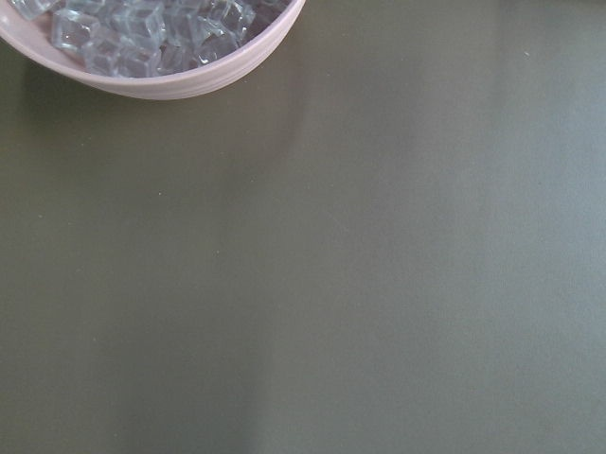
1. Not the pixel distance, the real one: how far is the surface at (291, 63) from the surface at (75, 422)?
around 289 mm
2. Is the surface at (184, 329) less than 200 mm from the camera? Return a boolean.
false
3. How much distance separates the camera from the surface at (291, 63)?
around 317 mm
4. What's the range from the camera to the surface at (297, 116)?
around 314 mm
5. Find the distance between the surface at (184, 329) and the surface at (469, 294).
around 198 mm
6. Range to the surface at (469, 294)?
around 305 mm
